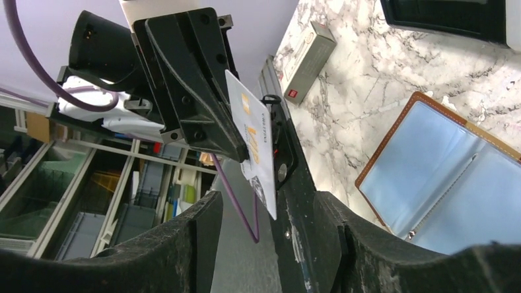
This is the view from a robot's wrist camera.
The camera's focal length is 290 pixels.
By how much, and which way, is the wallet at (457, 194) off to the side of the gripper in mm? A rough figure will do. Answer in JSON. Use signs: + is right.
Answer: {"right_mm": 123}
How much does the wrist need to advance for the fingertips to be even with the wallet at (457, 194) in mm? A rough figure will do. Answer in JSON.
Answer: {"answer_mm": 20}
